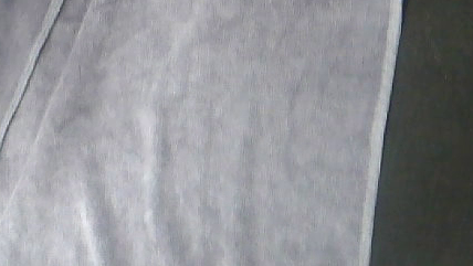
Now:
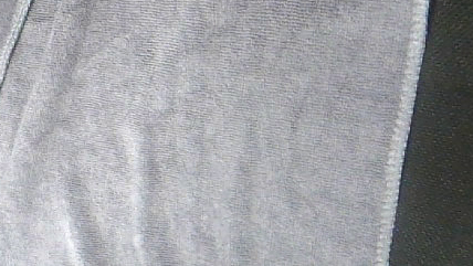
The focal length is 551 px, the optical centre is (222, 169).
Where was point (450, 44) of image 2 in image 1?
[421, 30]
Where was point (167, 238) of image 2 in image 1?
[176, 213]
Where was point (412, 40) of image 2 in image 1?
[390, 25]
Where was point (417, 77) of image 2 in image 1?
[394, 57]
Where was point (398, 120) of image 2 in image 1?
[380, 95]
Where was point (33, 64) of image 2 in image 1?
[61, 59]
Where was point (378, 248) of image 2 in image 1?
[364, 209]
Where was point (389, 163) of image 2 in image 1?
[373, 132]
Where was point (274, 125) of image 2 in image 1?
[274, 104]
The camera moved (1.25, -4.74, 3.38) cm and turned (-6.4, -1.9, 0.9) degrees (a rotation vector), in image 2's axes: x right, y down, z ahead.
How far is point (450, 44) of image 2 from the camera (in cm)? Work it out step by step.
Match in image 1: (421, 30)
Lens distortion: small
Corrected for the turn = (421, 30) rotated by (6.4, 1.9, -0.9) degrees = (447, -43)
Parallax in y = -43 - 44 = -87 px
Pixels from centre = -43 - 169 = -212 px
Depth = (focal length * move down - pixels from centre * move ahead) / parallax = (551 * (-4.74) - (-212) * 3.38) / (-87) = (-2611.74 - (-716.56)) / (-87) = -1895.18 / (-87) = 21.8 cm
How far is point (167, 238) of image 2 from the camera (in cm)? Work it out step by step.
Match in image 1: (176, 213)
Lens distortion: small
Corrected for the turn = (176, 213) rotated by (6.4, 1.9, -0.9) degrees = (195, 152)
Parallax in y = 152 - 238 = -86 px
Pixels from centre = 152 - 169 = -17 px
Depth = (focal length * move down - pixels from centre * move ahead) / parallax = (551 * (-4.74) - (-17) * 3.38) / (-86) = (-2611.74 - (-57.46)) / (-86) = -2554.28 / (-86) = 29.7 cm
